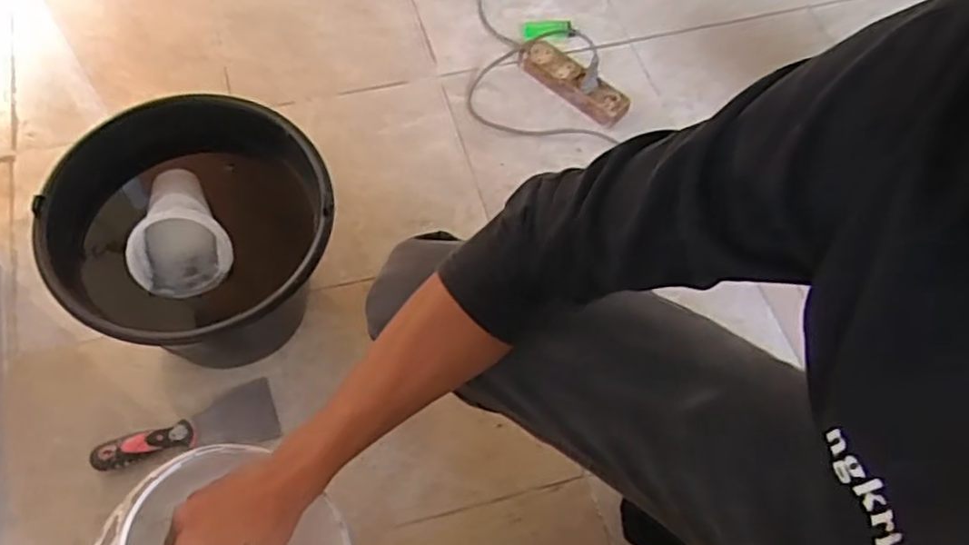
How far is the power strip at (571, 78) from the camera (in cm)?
96.0
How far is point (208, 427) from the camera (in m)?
0.725
